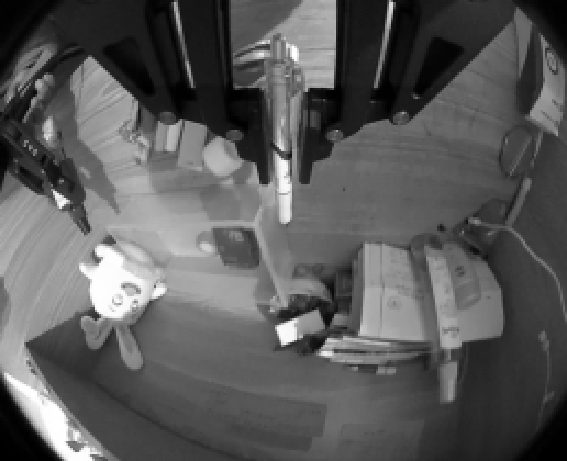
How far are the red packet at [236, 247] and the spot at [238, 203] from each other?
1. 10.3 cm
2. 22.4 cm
1. 10.3 cm
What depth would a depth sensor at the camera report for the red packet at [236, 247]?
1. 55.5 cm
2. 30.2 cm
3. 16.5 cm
2. 30.2 cm
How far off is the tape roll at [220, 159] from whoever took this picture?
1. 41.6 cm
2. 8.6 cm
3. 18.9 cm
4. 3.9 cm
3. 18.9 cm
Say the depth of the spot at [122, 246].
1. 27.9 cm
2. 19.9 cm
1. 27.9 cm
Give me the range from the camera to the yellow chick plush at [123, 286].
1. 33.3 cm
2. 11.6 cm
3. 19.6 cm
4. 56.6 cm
1. 33.3 cm
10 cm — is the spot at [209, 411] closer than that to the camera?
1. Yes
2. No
2. No
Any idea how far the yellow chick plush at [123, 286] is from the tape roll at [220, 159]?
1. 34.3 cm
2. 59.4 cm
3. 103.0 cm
1. 34.3 cm
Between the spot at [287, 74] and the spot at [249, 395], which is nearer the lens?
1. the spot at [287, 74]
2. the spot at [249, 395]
1. the spot at [287, 74]
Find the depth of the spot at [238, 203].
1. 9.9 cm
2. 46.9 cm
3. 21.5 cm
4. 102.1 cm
3. 21.5 cm
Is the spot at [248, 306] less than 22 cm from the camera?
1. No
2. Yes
1. No
